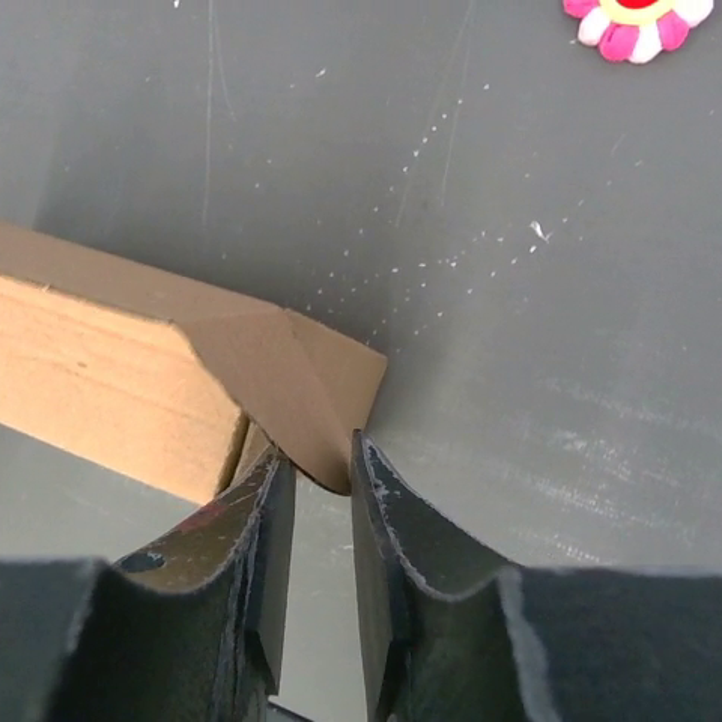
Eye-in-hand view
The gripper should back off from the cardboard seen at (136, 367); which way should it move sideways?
Right.

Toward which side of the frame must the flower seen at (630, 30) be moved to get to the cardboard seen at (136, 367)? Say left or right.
Left.

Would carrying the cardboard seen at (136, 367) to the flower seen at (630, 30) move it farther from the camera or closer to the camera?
Farther.

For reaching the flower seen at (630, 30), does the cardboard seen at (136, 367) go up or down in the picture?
Up.

